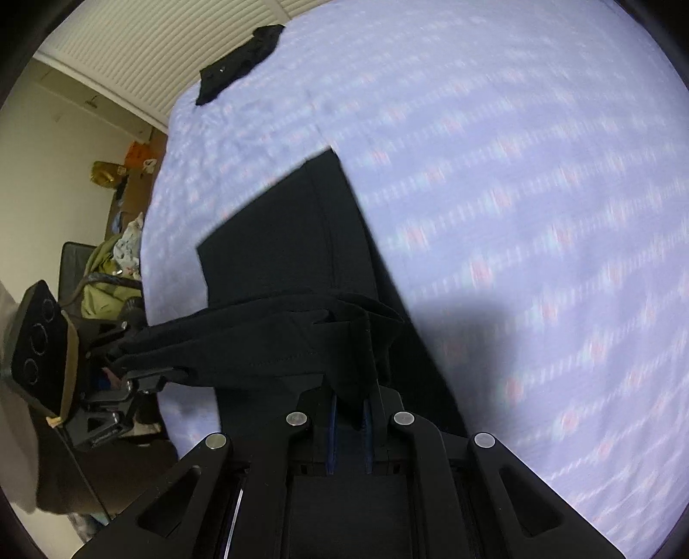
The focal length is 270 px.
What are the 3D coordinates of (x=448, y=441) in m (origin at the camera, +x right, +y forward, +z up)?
(0.030, 0.066, -0.043)

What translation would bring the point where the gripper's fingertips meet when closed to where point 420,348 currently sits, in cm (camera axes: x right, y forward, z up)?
(6.0, 8.0, -0.6)

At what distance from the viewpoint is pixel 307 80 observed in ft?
1.076

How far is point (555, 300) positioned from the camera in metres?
0.168

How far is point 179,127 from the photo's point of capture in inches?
21.36

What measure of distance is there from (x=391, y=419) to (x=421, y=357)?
14.1 centimetres

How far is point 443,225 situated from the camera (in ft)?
0.699

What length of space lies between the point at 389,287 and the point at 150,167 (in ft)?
8.396

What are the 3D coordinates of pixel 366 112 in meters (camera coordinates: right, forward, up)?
(0.024, 0.264, 0.222)

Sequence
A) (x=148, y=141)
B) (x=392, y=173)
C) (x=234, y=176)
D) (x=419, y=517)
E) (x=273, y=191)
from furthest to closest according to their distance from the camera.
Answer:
(x=148, y=141) → (x=234, y=176) → (x=273, y=191) → (x=392, y=173) → (x=419, y=517)

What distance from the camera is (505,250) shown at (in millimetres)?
190

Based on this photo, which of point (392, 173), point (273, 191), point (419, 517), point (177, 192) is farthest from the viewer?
point (177, 192)

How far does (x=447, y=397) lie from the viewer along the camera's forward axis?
0.639 feet

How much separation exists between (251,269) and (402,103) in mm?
261

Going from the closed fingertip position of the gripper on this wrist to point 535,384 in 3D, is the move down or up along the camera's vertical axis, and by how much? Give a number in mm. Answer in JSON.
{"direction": "down", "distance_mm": 35}

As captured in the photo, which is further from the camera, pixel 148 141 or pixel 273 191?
pixel 148 141

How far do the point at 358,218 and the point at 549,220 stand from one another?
0.180 m

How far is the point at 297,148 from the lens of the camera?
301 mm

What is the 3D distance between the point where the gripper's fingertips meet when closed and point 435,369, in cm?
10.5

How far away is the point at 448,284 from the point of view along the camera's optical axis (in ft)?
0.678

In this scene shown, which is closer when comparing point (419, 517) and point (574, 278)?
point (419, 517)

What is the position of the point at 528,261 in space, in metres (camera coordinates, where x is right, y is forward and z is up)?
(0.151, 0.181, 0.029)

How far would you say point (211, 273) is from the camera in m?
0.321

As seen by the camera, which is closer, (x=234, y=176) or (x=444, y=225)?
(x=444, y=225)

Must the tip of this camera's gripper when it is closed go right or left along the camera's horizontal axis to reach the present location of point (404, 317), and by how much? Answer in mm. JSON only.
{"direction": "right", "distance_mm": 47}

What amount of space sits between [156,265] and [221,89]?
1.476 feet

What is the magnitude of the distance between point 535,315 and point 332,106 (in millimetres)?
338
